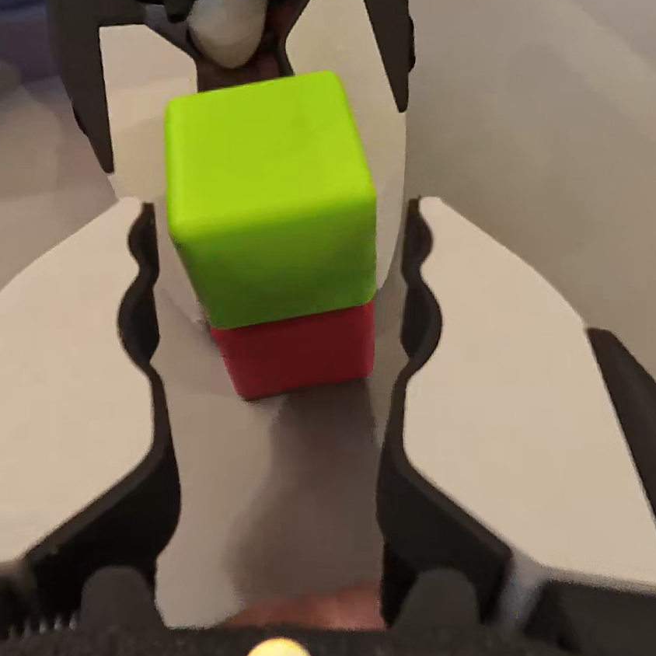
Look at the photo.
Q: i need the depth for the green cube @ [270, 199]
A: 11.9 centimetres
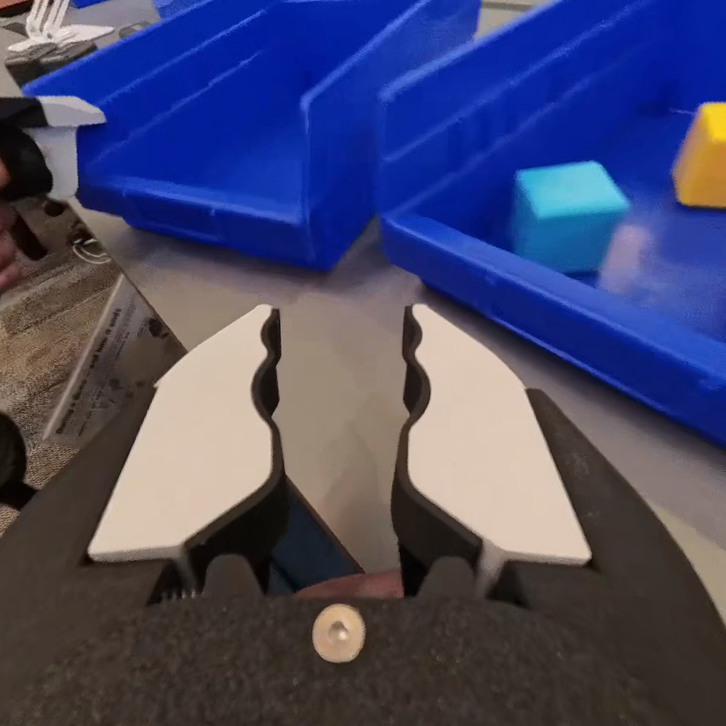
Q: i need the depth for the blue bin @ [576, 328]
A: 15.9 centimetres
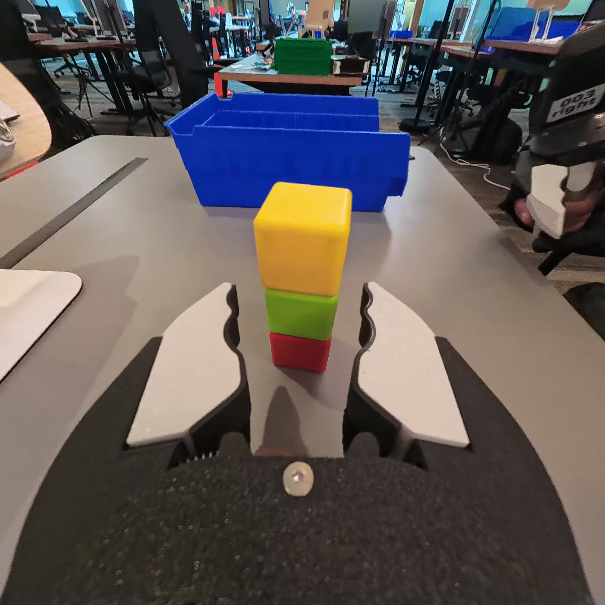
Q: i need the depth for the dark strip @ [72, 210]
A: 35.4 centimetres
